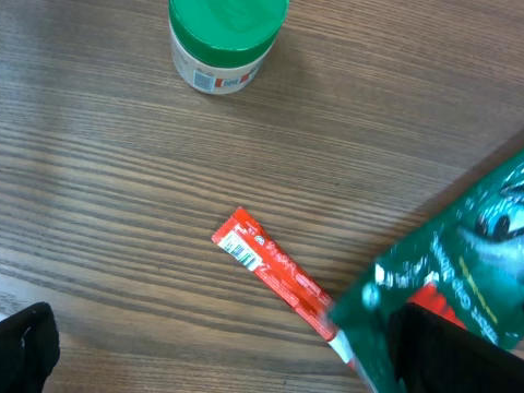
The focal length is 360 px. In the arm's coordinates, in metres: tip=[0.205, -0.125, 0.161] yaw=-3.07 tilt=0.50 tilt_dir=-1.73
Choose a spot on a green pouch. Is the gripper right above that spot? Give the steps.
Green pouch: pixel (488, 257)
Spot straight below the gripper: (198, 249)
Error right in the picture ≈ 0.233 m
Error up in the picture ≈ -0.006 m
Picture right, in the arm's axes = (cos(yaw), sin(yaw)) = (cos(-3.07), sin(-3.07)) = (-0.997, -0.072)
Picture up, in the arm's axes = (-sin(yaw), cos(yaw)) = (0.072, -0.997)
Move = error right × picture right + error up × picture up = 0.233 × (-0.997, -0.072) + (-0.006) × (0.072, -0.997) = (-0.233, -0.011) m
Goal = tip + move = (0.205, -0.125) + (-0.233, -0.011) = (-0.028, -0.136) m
Length of the move = √((-0.233)² + (-0.011)²) = 0.233 m
Lined up (within 0.02 m)? 0.233 ≥ 0.02, so no
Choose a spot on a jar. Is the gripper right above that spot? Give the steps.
Jar: pixel (224, 31)
Spot straight below the gripper: (198, 249)
Error right in the picture ≈ 0.008 m
Error up in the picture ≈ 0.125 m
Picture right, in the arm's axes = (cos(yaw), sin(yaw)) = (cos(-3.07), sin(-3.07)) = (-0.997, -0.072)
Picture up, in the arm's axes = (-sin(yaw), cos(yaw)) = (0.072, -0.997)
Move = error right × picture right + error up × picture up = 0.008 × (-0.997, -0.072) + 0.125 × (0.072, -0.997) = (0.001, -0.125) m
Goal = tip + move = (0.205, -0.125) + (0.001, -0.125) = (0.206, -0.250) m
Length of the move = √(0.001² + (-0.125)²) = 0.125 m
Lined up (within 0.02 m)? 0.125 ≥ 0.02, so no
